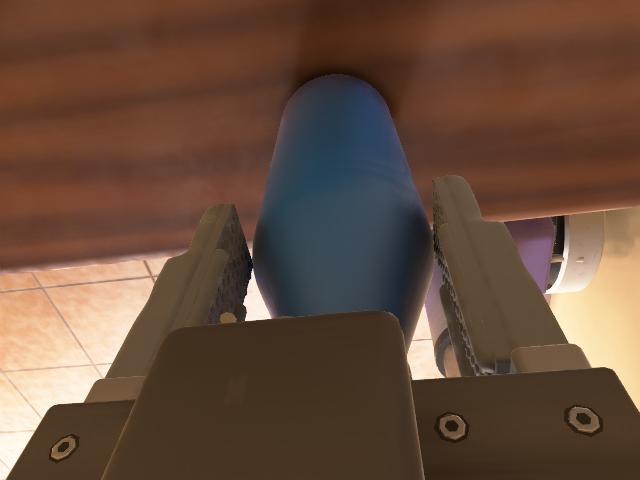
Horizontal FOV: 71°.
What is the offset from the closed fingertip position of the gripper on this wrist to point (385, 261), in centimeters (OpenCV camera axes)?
(1.4, 1.2, -2.6)

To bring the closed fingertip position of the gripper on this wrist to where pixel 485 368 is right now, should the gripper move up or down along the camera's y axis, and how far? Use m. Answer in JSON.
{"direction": "down", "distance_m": 0.030}

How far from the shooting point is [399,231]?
141 mm

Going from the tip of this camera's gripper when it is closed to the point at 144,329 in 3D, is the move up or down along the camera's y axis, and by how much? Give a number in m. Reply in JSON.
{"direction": "down", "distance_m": 0.027}

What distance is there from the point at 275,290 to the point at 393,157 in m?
0.075

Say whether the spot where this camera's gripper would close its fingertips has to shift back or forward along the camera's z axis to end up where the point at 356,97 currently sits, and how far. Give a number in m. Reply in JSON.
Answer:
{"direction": "forward", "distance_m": 0.066}

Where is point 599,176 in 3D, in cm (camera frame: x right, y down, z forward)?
(18.0, -4.1, 28.9)

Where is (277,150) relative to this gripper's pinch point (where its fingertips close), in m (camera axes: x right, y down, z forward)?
(-0.025, -0.036, 0.048)

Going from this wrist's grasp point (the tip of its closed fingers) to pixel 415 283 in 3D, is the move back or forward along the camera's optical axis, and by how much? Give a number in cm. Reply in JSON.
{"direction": "back", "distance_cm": 2.0}

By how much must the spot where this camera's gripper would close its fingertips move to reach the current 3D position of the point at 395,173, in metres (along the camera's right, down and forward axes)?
(0.022, -0.019, 0.006)

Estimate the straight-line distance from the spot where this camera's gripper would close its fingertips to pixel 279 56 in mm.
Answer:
143

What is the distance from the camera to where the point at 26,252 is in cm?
34.8

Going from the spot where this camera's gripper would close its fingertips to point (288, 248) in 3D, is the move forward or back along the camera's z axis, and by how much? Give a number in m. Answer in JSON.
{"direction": "back", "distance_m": 0.018}

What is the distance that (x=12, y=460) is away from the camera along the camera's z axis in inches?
82.59

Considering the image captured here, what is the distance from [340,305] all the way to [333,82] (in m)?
0.158

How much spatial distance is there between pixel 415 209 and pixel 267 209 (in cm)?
5.1

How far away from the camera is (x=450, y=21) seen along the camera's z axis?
24.3 centimetres

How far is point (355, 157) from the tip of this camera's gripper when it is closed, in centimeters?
2.6

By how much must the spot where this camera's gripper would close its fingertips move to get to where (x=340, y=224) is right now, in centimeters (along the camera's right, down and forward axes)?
(0.1, 0.1, -2.1)

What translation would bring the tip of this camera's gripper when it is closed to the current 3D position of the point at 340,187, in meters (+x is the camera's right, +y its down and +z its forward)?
(0.001, -0.011, -0.013)
